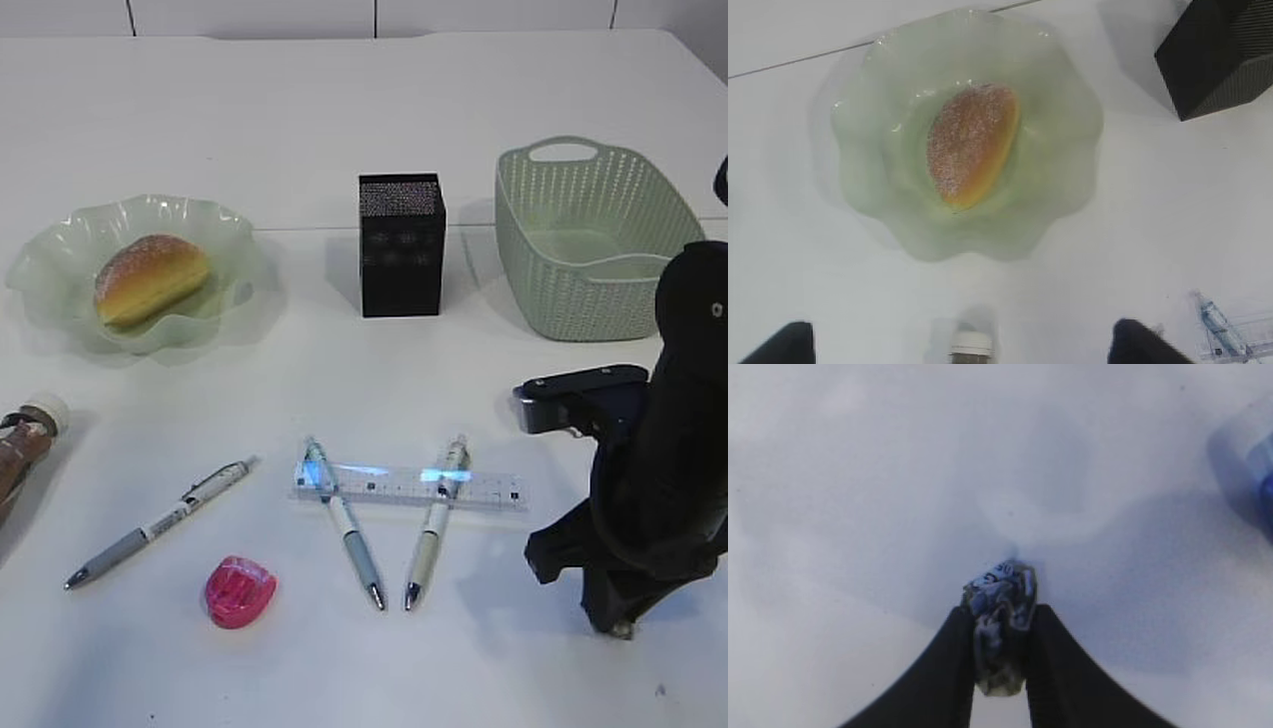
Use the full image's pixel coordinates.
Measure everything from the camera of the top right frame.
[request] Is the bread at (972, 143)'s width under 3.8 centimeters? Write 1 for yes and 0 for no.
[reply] 0
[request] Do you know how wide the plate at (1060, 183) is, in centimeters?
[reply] roughly 21.6 centimeters
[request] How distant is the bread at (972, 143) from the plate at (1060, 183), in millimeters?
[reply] roughly 88 millimeters
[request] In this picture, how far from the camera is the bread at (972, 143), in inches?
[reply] roughly 16.3 inches
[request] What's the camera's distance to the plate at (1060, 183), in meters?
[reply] roughly 0.450 meters
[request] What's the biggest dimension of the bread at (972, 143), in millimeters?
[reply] roughly 103 millimeters
